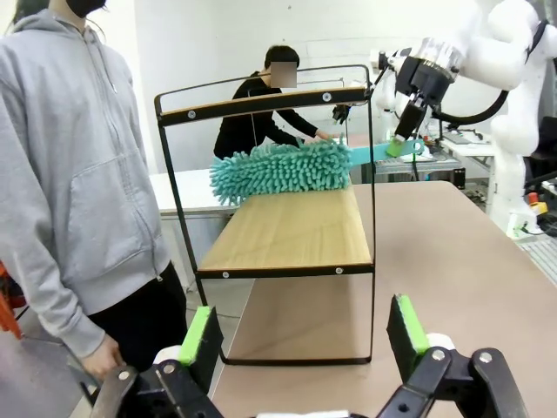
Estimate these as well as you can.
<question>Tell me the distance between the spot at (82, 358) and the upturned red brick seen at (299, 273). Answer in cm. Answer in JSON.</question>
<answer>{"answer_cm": null}</answer>
